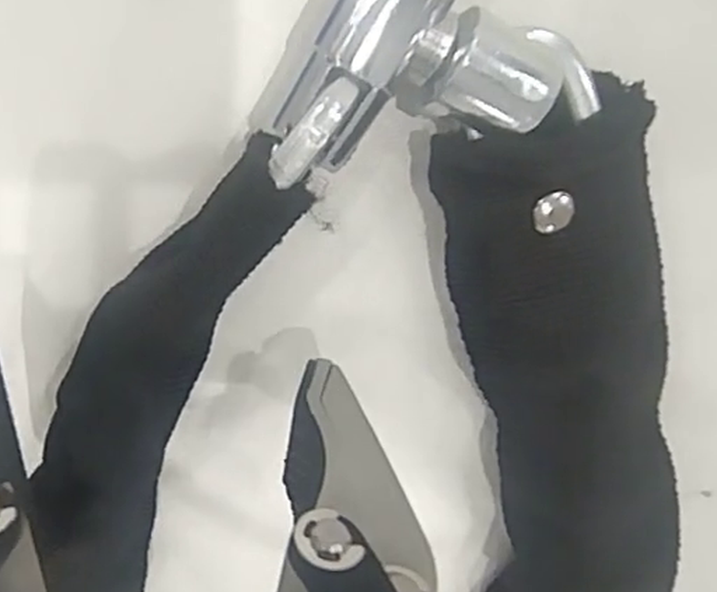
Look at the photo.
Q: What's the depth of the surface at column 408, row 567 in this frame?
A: Approximately 9.2 cm.
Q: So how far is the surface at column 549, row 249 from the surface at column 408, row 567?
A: Approximately 6.5 cm.
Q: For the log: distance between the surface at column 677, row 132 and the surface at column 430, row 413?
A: Approximately 6.8 cm.
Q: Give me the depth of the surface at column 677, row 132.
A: Approximately 14.1 cm.
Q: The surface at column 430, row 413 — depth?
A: Approximately 15.2 cm.
